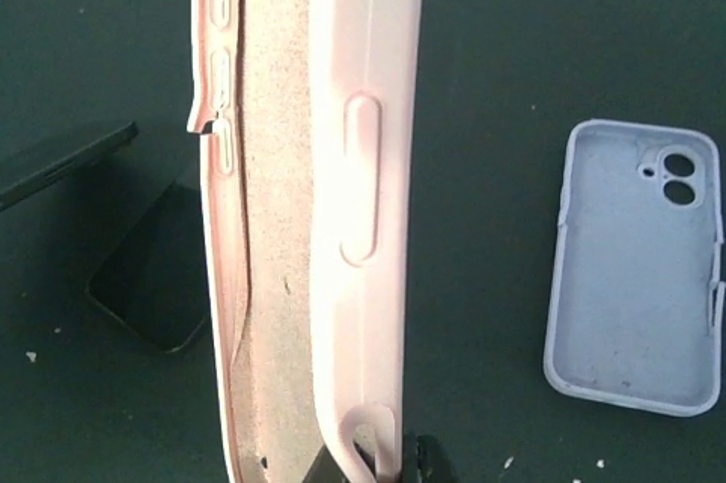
### The black phone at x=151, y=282 would end up on which side, left or right, if the picture were turned through 360°?
left

### In a selfie-style mirrored version of this photo, is the phone case at x=633, y=339 on the right side?
no

